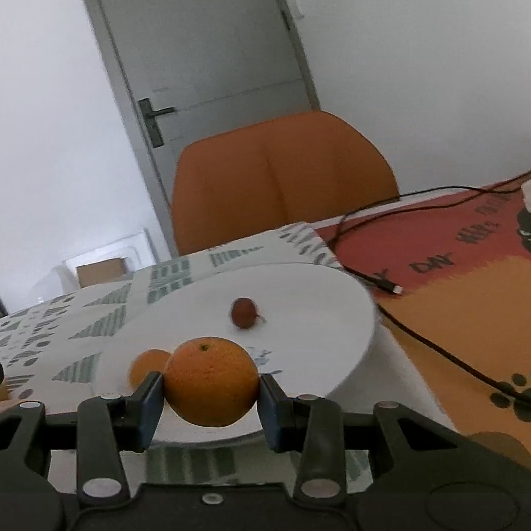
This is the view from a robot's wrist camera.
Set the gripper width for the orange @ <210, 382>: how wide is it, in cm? 3.3 cm.
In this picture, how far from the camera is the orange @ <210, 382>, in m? 0.121 m.
